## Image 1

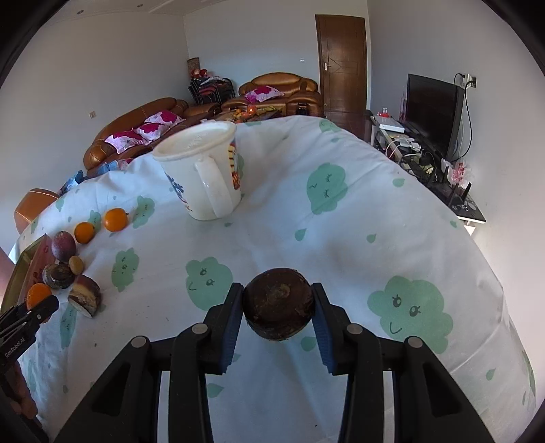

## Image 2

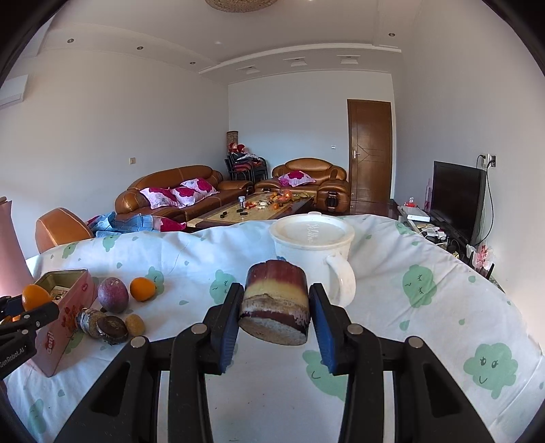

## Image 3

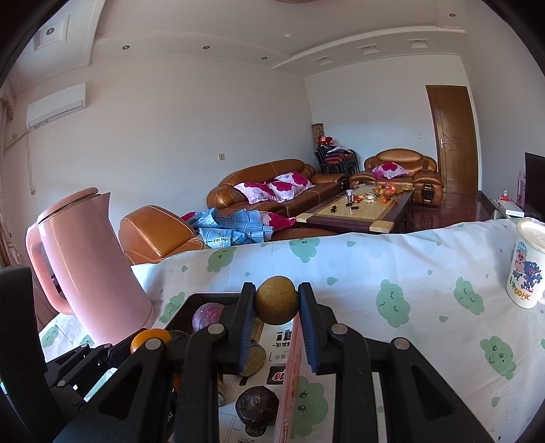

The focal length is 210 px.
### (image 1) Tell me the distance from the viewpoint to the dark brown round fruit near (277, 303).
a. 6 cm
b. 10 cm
b. 10 cm

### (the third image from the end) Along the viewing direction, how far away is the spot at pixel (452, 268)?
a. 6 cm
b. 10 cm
b. 10 cm

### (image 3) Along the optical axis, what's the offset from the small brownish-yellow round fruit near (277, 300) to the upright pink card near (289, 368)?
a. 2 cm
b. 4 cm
b. 4 cm

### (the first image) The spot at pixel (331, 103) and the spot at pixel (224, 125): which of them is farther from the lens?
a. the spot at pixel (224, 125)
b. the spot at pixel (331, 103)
b. the spot at pixel (331, 103)

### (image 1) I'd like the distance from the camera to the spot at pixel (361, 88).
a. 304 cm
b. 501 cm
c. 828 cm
a. 304 cm

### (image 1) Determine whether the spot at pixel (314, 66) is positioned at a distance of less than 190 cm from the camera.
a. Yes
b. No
b. No

